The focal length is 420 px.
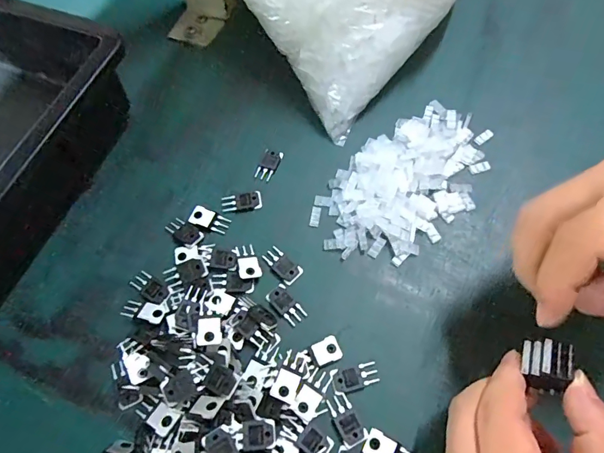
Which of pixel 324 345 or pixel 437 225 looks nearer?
pixel 324 345

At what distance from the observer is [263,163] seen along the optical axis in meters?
0.351

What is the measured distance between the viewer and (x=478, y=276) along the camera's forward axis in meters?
0.302

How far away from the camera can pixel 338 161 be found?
1.161 ft

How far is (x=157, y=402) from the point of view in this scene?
262 mm

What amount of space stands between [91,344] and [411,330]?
221mm

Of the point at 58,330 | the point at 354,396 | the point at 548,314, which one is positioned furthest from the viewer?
the point at 58,330

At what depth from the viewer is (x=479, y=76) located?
1011 millimetres

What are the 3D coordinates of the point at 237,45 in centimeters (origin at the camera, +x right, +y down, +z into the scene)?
(-6.2, -17.3, 40.3)

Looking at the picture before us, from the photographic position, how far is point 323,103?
0.353m

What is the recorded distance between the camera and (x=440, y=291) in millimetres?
297

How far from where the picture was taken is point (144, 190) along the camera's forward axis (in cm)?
34.9

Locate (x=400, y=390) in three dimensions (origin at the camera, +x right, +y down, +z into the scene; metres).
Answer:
(0.063, 0.105, 0.270)

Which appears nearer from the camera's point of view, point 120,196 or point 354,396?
point 354,396

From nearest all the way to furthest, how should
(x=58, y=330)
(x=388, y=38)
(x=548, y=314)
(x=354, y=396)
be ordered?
(x=548, y=314)
(x=354, y=396)
(x=58, y=330)
(x=388, y=38)

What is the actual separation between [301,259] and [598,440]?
7.74 inches

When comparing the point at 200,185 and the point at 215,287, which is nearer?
the point at 215,287

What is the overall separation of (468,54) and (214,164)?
84.1 cm

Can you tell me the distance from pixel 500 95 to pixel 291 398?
1.017m

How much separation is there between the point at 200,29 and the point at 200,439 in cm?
37.4

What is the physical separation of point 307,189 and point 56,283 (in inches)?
8.02

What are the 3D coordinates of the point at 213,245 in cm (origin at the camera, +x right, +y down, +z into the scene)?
(-6.7, 1.5, 31.8)

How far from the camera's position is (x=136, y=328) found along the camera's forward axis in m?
0.289
